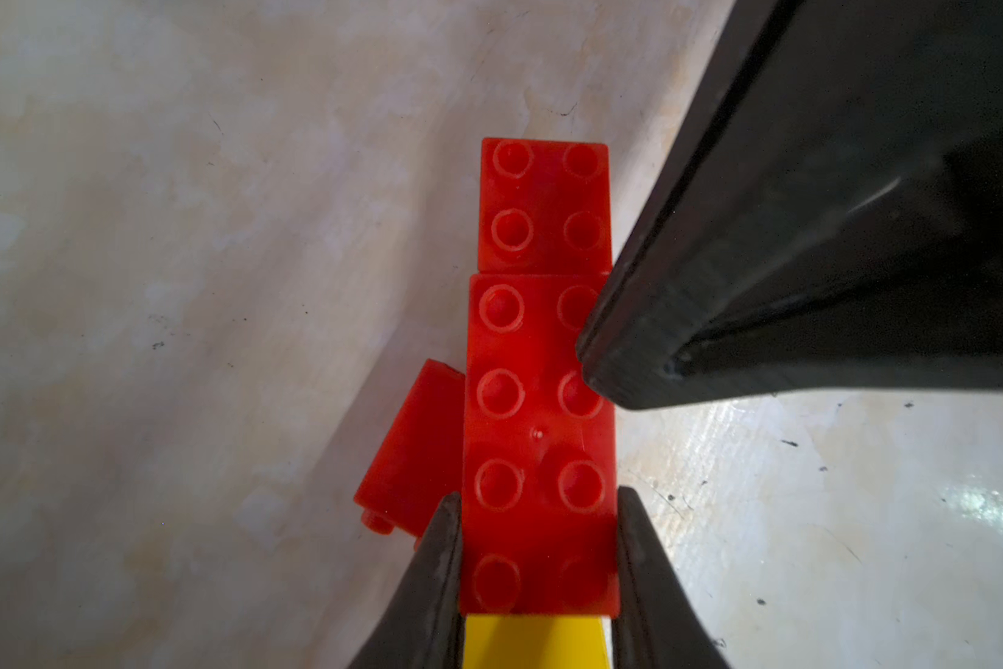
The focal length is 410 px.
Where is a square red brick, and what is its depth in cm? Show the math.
Location: (544, 203)
Endpoints: (480, 205), (610, 209)
Size in the image = √((610 - 480)² + (209 - 205)²) = 130 px
True size ≈ 3.1 cm
Distance = focal length · true size / size in the image = 410 · 3.1 / 130 = 9.8 cm
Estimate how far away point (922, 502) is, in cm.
15.0
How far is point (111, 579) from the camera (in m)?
0.123
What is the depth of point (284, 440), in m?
0.135
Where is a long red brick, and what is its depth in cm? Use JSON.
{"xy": [534, 420], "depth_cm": 8.4}
